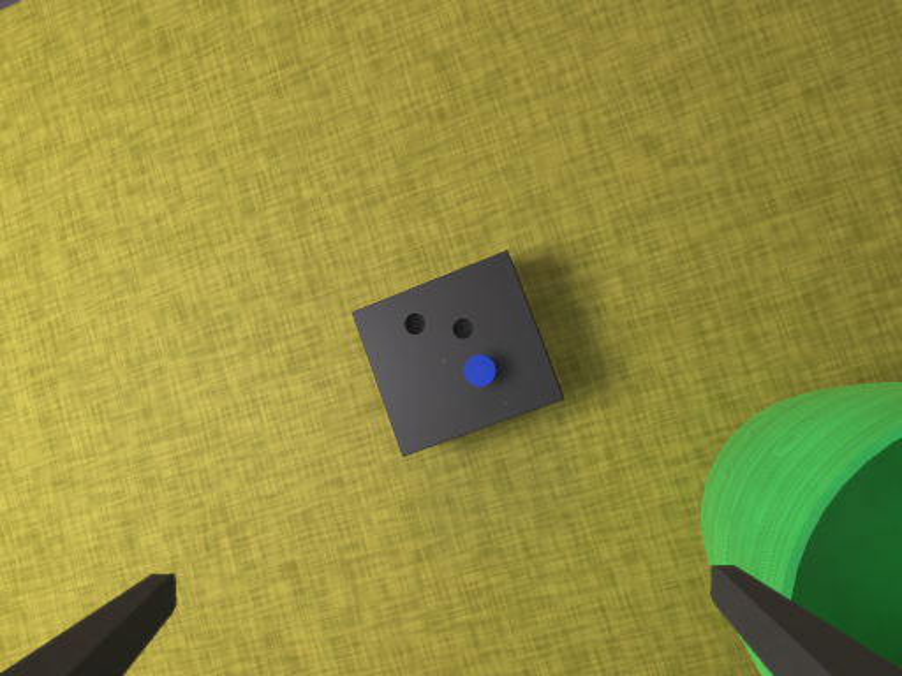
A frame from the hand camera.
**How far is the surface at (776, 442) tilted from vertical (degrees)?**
2

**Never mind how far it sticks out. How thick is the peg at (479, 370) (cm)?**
1.3

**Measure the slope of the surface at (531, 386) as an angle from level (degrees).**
0

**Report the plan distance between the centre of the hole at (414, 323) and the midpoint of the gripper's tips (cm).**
6.7

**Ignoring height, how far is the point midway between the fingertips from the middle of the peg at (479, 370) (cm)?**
3.7

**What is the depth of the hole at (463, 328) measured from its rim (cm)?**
0.6

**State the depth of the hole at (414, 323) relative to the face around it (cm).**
0.8

